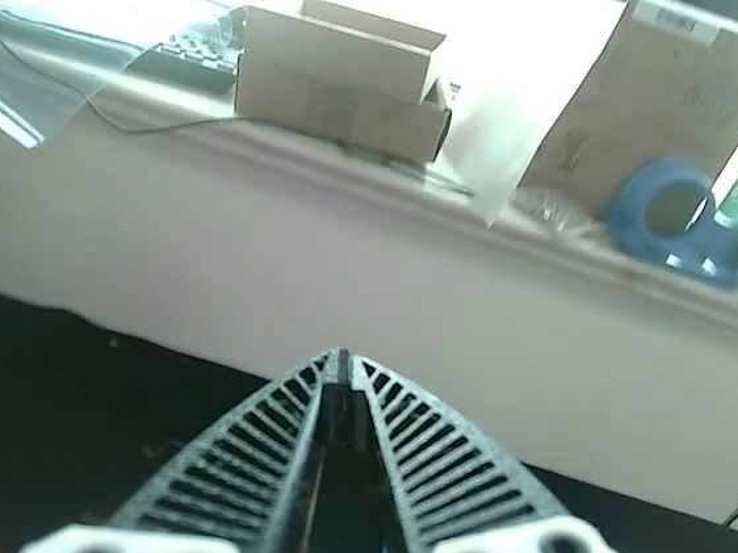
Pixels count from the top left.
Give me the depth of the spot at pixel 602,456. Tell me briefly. Estimated at 655 mm.
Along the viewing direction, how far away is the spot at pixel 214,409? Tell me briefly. Approximately 603 mm.
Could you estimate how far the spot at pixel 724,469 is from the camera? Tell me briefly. Roughly 645 mm.
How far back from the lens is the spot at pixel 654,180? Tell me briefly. 571 mm or so.
